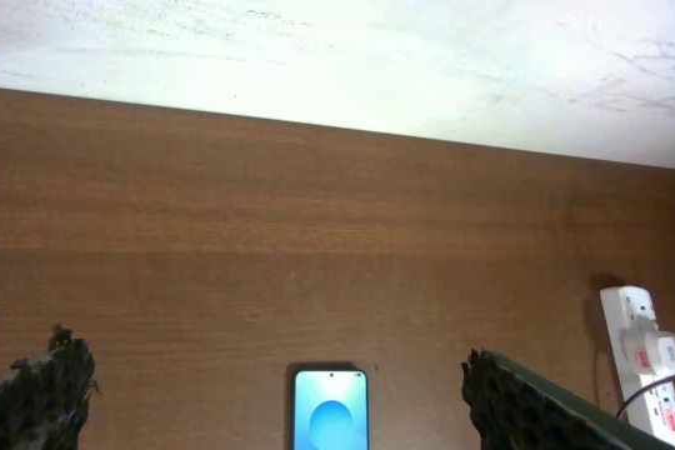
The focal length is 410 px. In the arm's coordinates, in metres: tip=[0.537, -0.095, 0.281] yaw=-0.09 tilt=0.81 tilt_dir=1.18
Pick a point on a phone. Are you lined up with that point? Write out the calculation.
Phone: pixel (329, 416)
Going straight down, the gripper lands at: (186, 359)
Offset right in the picture: about 0.134 m
Offset up in the picture: about -0.050 m
Picture right, in the arm's axes = (cos(yaw), sin(yaw)) = (cos(-0.09), sin(-0.09)) = (0.996, -0.090)
Picture up, in the arm's axes = (-sin(yaw), cos(yaw)) = (0.090, 0.996)
Move = offset right * picture right + offset up * picture up = 0.134 * (0.996, -0.090) + (-0.050) * (0.090, 0.996) = (0.129, -0.062) m
New position = tip + move = (0.537, -0.095) + (0.129, -0.062) = (0.666, -0.157) m
Distance to move = sqrt(0.129^2 + (-0.062)^2) = 0.143 m
Lined up (within 0.02 m)? 0.143 >= 0.02, so no
